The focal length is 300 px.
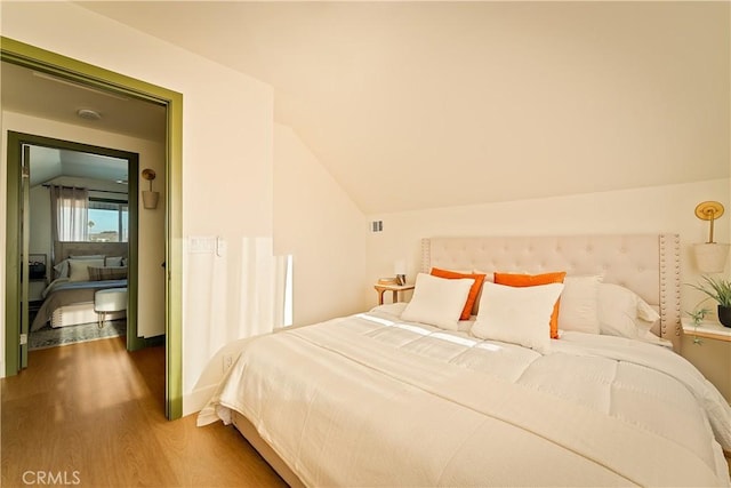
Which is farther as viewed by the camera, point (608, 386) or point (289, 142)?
point (289, 142)

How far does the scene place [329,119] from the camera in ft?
9.57

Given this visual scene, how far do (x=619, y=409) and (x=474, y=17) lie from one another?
6.49 ft

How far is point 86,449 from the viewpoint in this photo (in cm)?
171

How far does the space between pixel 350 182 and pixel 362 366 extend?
2.64 meters

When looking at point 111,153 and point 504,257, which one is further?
point 111,153

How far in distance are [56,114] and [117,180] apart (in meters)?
3.59

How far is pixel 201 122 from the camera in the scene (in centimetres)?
218

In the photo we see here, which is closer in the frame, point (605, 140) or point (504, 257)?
point (605, 140)

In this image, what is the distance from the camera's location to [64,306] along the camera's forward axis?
4.07 m

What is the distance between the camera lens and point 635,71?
1.68 meters

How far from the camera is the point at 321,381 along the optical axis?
1351 mm

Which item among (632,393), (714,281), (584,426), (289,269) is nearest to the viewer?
(584,426)

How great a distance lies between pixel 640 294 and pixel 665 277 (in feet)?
0.62

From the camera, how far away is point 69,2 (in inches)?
66.7

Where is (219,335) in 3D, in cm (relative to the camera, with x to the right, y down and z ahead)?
(-110, 69, 225)

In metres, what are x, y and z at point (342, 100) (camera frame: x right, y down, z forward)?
(-0.20, -1.26, 2.62)

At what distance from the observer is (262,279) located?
97.4 inches

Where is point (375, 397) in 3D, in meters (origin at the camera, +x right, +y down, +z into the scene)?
(0.04, 0.61, 1.19)

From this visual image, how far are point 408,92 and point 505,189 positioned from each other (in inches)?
50.1

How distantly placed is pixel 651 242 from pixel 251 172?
10.0 ft

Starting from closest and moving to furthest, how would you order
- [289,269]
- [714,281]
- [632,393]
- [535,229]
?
[632,393] → [714,281] → [535,229] → [289,269]

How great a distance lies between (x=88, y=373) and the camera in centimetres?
273
